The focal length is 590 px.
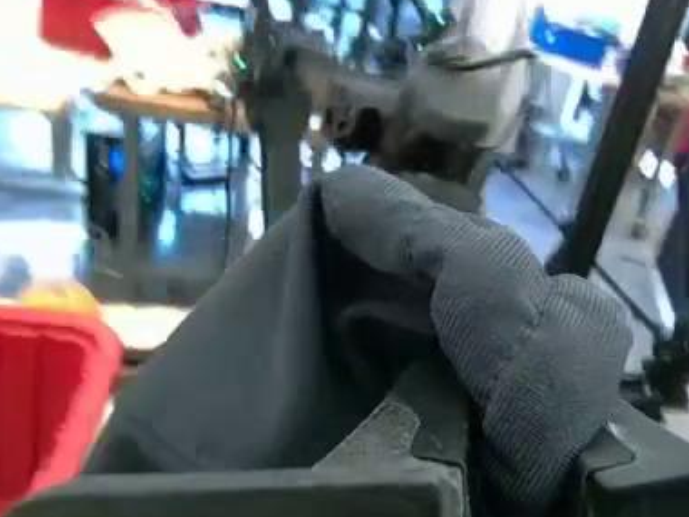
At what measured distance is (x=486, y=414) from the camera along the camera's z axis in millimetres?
72

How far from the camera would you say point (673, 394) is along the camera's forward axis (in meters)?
0.85

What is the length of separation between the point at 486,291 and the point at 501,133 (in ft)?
1.11

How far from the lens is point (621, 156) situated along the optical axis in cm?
67.8

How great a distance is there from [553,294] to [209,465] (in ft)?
0.27

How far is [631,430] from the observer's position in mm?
62

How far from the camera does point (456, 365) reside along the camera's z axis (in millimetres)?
80

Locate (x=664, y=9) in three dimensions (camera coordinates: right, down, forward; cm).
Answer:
(37.8, -29.5, 64.2)

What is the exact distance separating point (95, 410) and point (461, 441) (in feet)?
1.36

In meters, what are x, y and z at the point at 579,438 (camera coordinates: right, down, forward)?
(0.026, 0.020, 0.062)

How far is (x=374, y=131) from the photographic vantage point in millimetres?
462

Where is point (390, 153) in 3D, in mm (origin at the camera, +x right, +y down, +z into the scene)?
(36, -79, 441)

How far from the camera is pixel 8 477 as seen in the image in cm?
51.2

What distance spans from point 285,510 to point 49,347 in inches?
18.91

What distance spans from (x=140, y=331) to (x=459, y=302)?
0.78 m

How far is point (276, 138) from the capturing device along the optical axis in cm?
67.6

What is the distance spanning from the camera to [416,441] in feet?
0.21
